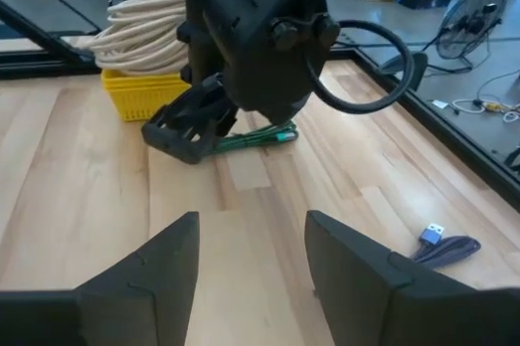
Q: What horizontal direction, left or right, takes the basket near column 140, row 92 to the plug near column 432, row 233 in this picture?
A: right
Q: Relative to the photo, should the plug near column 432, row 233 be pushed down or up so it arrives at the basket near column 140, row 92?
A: up
